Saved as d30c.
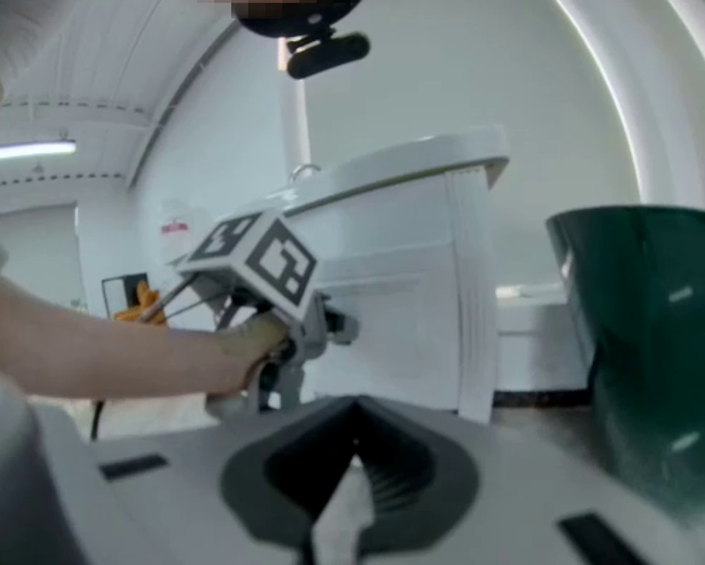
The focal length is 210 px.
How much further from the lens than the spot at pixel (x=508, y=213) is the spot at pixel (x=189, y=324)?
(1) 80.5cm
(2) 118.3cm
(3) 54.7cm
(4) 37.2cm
3
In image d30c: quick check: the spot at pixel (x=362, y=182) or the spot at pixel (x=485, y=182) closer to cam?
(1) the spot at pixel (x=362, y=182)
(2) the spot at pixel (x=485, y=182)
2
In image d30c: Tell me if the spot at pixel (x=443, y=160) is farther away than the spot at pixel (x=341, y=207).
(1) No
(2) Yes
1
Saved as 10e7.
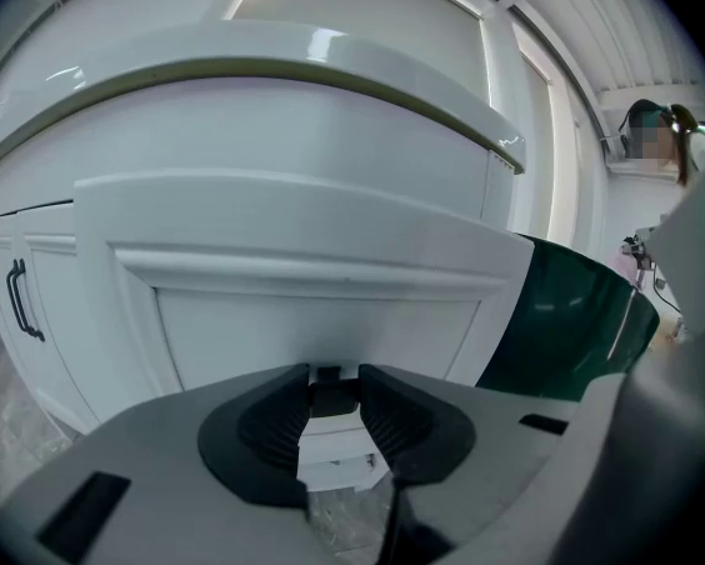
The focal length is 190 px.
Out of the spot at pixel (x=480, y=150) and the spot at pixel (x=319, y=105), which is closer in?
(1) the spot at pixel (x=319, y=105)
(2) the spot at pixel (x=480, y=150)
1
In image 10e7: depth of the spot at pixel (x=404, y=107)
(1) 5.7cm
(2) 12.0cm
2
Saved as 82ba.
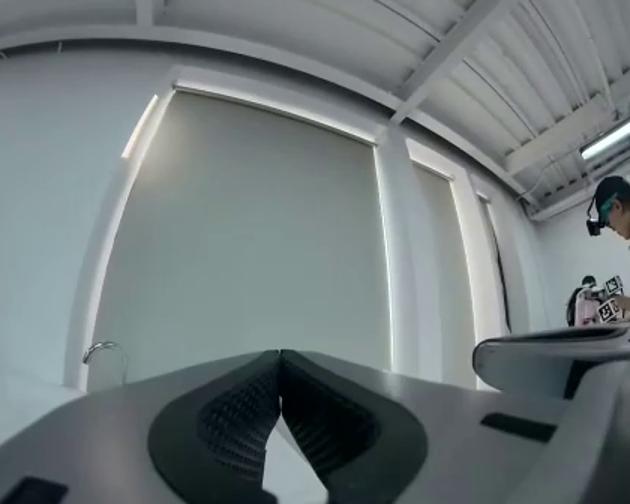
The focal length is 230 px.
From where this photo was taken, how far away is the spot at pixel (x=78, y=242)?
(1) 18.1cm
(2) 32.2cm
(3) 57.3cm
3
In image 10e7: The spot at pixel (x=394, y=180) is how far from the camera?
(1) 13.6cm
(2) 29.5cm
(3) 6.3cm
1
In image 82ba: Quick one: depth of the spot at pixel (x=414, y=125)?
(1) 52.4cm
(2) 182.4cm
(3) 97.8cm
2
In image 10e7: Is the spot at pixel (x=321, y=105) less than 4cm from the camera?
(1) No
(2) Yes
1
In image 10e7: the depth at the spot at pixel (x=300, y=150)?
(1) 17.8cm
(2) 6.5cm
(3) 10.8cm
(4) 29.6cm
3
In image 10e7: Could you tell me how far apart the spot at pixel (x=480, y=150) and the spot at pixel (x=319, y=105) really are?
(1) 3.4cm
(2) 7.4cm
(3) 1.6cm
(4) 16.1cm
4
